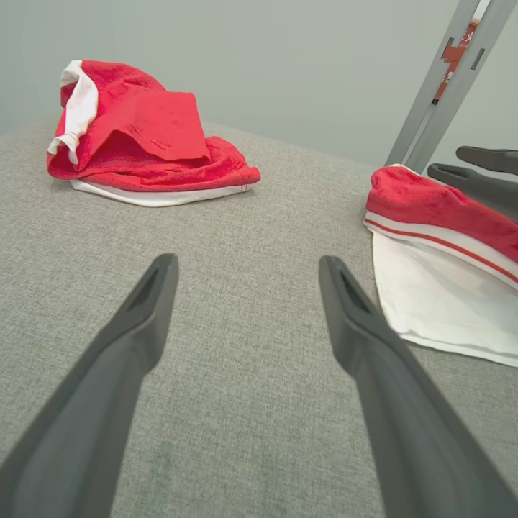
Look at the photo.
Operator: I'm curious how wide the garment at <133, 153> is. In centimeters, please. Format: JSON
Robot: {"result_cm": 16.5}
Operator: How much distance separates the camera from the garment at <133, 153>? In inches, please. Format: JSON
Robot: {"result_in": 11.4}
